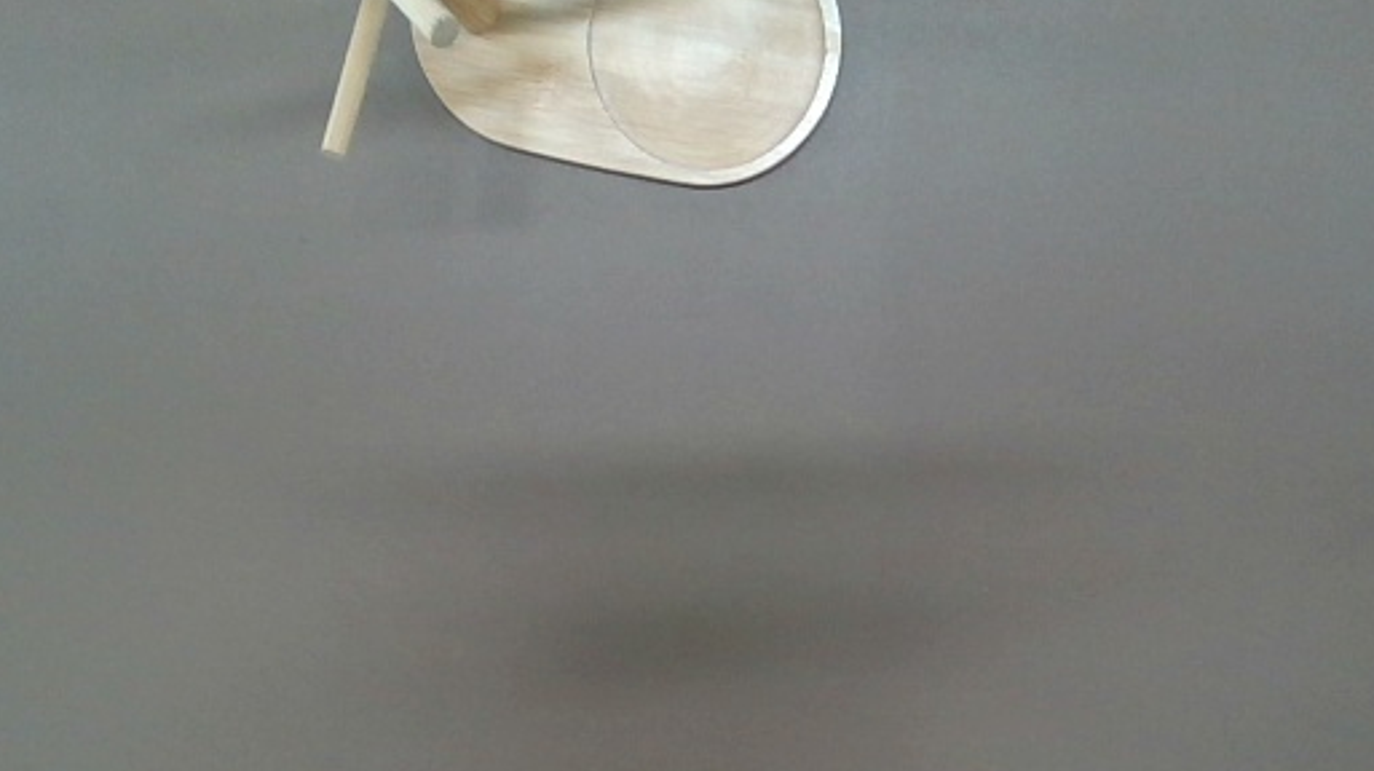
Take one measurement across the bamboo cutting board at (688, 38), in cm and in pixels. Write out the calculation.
True size ≈ 17.1 cm
Edge pixels: (502, 7), (838, 63)
Apparent size = sqrt((838 - 502)^2 + (63 - 7)^2) = 341 px
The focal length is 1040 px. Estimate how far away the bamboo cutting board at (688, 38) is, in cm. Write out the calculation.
Depth = focal length * true size / apparent size = 1040 * 17.1 / 341 = 52.2 cm
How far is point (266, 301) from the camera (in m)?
0.563
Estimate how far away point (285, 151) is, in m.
0.543
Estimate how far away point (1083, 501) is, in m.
0.581
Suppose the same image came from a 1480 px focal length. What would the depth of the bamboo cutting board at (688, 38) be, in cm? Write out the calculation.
Depth = focal length * true size / apparent size = 1480 * 17.1 / 341 = 74.2 cm
